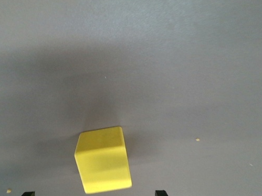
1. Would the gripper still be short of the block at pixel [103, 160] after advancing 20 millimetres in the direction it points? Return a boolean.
true
